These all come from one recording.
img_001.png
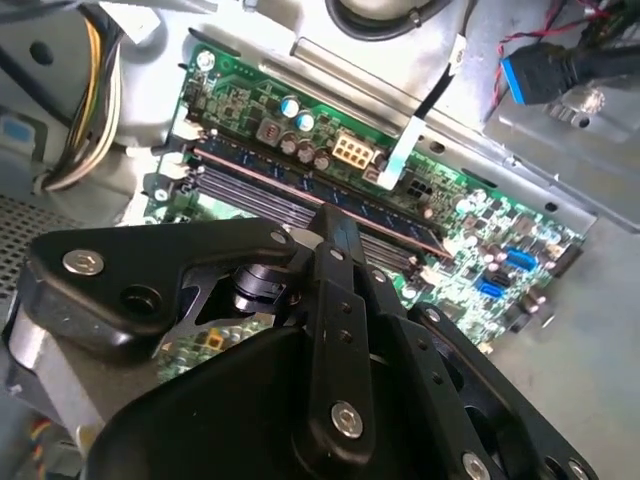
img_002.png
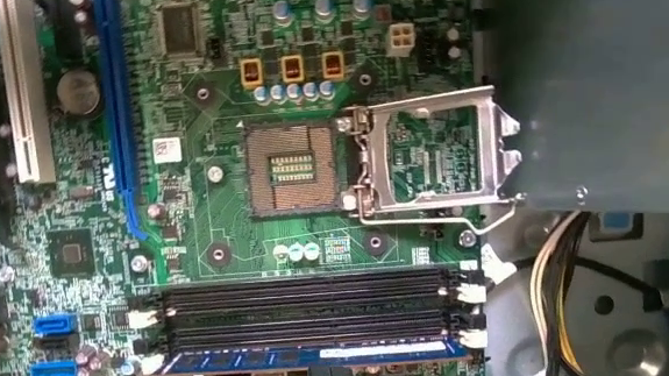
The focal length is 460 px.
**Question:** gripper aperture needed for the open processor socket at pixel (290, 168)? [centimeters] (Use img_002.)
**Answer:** roughly 4.0cm

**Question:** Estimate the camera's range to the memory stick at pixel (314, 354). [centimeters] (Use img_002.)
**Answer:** roughly 20.7cm

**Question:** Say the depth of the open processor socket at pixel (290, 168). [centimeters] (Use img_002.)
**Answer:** roughly 21.6cm

